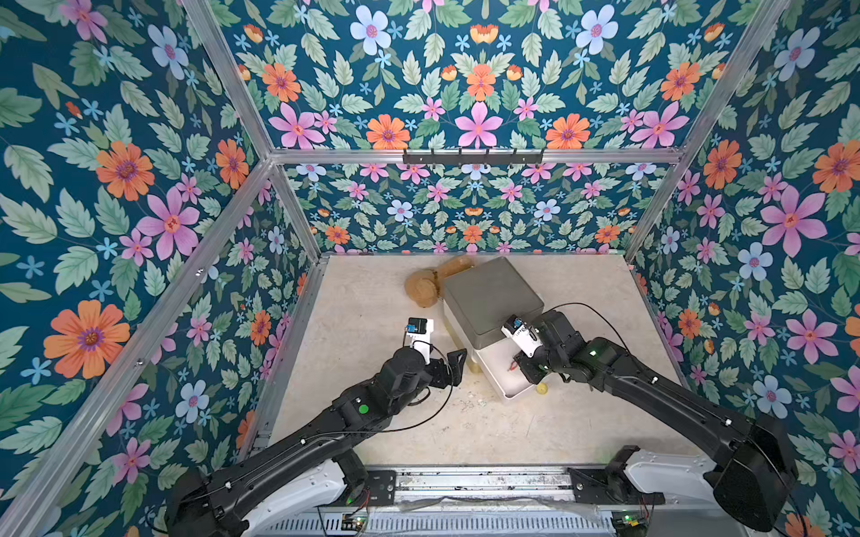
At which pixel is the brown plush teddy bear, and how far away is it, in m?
(425, 286), 0.993 m
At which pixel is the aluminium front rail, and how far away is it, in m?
(440, 501), 0.736 m
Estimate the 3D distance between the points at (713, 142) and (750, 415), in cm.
68.9
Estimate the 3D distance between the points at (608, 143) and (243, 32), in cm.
94.8
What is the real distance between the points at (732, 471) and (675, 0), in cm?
89.2
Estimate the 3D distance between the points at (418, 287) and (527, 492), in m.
0.60
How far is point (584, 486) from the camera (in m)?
0.74
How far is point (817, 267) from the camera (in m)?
0.62
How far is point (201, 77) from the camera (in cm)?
72.8
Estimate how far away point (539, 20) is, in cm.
71.5
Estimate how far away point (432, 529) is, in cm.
70.9
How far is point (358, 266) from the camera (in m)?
1.20
